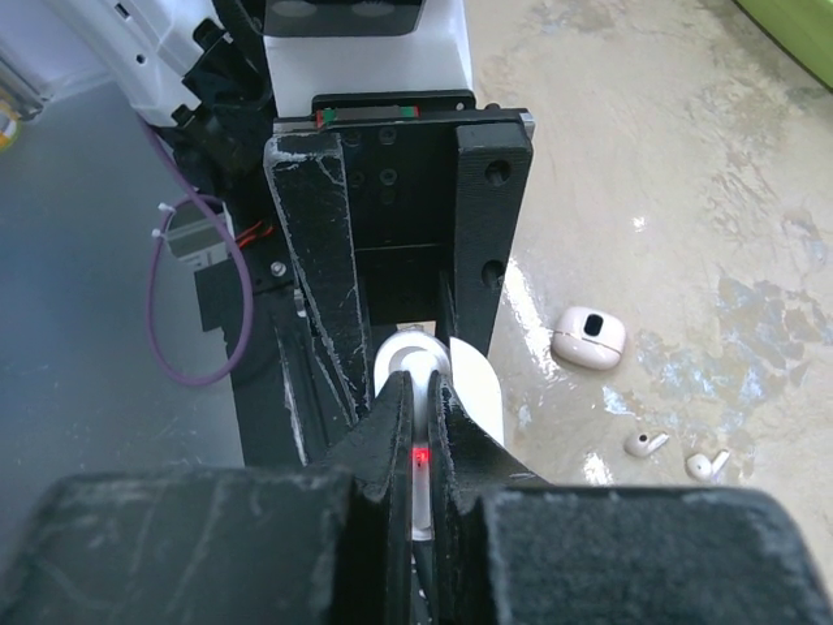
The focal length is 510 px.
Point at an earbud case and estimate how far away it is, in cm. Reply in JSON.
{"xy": [588, 339], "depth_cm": 38.6}
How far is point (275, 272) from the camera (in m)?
0.46
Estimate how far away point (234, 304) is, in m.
0.46
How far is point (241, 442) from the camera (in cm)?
41.3
